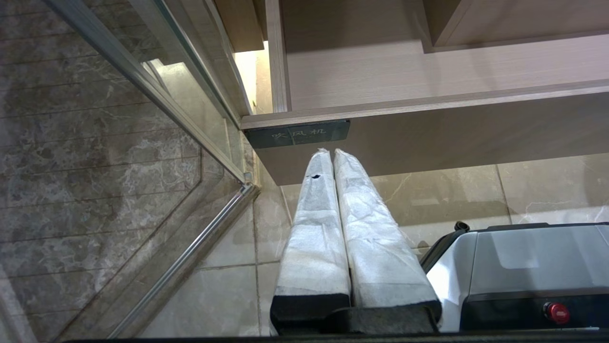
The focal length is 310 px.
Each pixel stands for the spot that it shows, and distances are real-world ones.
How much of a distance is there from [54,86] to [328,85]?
54.5cm

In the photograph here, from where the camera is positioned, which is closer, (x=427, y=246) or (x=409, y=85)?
(x=409, y=85)

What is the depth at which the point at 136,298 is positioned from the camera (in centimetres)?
50.4

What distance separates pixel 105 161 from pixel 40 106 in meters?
0.174

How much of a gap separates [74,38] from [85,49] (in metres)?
0.031

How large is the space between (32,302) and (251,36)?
55.0 cm

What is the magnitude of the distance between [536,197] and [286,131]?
0.540m

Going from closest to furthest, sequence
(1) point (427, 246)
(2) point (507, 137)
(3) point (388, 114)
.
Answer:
1. (3) point (388, 114)
2. (2) point (507, 137)
3. (1) point (427, 246)

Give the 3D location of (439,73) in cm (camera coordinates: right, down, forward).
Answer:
(19.9, -14.6, 43.5)

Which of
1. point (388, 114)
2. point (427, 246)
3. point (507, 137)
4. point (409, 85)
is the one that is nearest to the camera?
point (388, 114)

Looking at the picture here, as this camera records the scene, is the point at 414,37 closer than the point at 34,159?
Yes

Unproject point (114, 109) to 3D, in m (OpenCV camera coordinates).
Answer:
(-0.355, -0.128, 0.593)

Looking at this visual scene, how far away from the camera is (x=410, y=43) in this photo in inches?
17.99

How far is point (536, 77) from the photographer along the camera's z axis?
444 millimetres

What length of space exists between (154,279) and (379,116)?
17.97 inches

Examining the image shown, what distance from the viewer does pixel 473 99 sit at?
0.247 m

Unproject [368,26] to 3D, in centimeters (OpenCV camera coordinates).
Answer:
(10.4, -22.4, 45.9)

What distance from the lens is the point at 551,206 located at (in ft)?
1.799

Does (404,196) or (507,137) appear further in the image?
(404,196)

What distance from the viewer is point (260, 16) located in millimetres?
438

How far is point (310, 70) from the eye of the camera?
1.427 ft

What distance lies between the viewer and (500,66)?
44.1 centimetres

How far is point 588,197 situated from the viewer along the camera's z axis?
1.811ft
